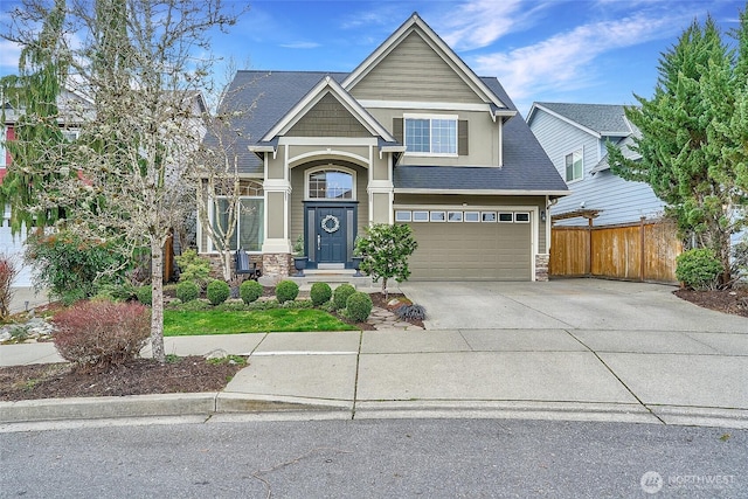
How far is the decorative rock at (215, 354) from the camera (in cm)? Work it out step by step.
Edge pixels: (205, 355), (228, 354)
True span: about 28.6 cm
Apparent span = sqrt((228 - 205)^2 + (355 - 354)^2) = 23 px
Focal length: about 440 px
Depth = focal length * true span / apparent span = 440 * 28.6 / 23 = 547.1 cm
